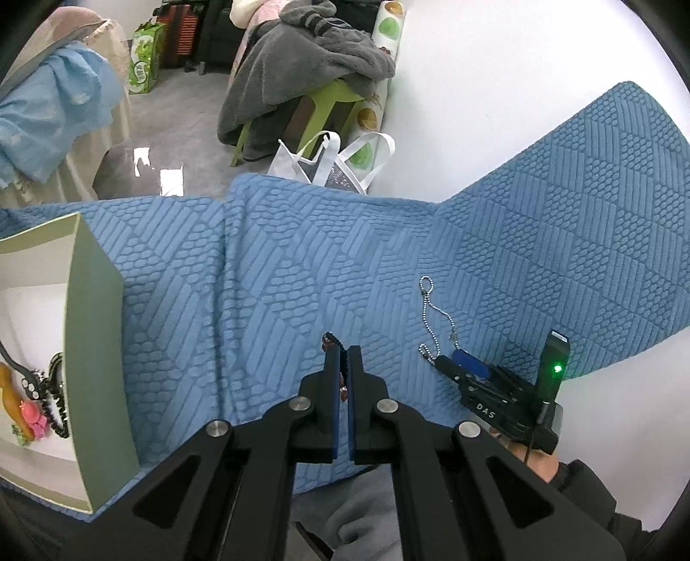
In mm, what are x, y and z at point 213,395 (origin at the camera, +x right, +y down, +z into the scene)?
(-108, 94, 191)

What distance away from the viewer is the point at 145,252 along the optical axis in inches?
8.27

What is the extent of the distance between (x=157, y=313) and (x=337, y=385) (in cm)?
19.8

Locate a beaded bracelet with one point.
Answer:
(342, 367)

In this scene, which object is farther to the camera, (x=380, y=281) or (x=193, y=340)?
(x=380, y=281)

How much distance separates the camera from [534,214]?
30.6 cm

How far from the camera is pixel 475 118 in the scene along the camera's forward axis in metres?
0.445

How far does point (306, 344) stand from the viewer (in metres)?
0.254

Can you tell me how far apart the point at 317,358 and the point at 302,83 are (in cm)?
56.3

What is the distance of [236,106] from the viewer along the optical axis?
602 mm

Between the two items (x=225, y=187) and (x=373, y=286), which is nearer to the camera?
(x=373, y=286)

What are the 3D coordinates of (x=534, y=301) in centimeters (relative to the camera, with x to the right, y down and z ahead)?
(27.9, 2.5, 31.0)

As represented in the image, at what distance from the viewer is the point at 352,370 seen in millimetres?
98

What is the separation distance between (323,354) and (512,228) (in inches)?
12.99

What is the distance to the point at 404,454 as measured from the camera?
57 mm

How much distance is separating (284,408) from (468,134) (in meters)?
0.623

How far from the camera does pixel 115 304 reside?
160 mm

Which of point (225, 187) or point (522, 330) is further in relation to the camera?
point (225, 187)
